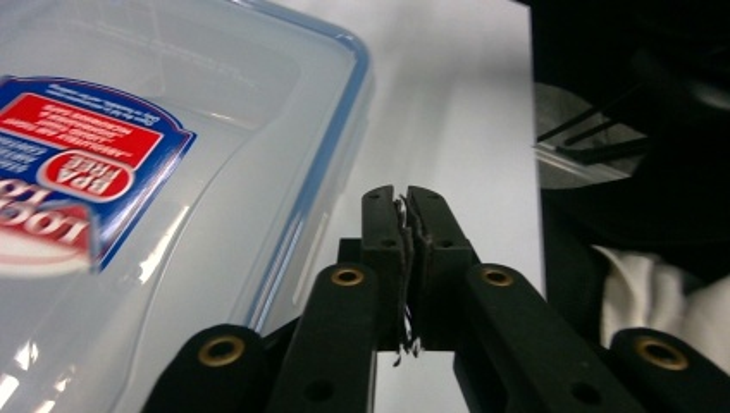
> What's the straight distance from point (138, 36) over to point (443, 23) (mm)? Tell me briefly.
Point (138, 36) and point (443, 23) are 226mm apart.
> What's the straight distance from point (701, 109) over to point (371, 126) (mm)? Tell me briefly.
Point (701, 109) and point (371, 126) are 211mm apart.
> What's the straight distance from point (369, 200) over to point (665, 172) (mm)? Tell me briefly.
Point (369, 200) and point (665, 172) are 303mm apart.
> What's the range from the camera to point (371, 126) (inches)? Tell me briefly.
The camera is separated from point (371, 126) by 8.6in.
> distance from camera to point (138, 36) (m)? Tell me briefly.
The camera sees point (138, 36) at a depth of 0.219m.
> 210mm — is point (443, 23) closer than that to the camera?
no
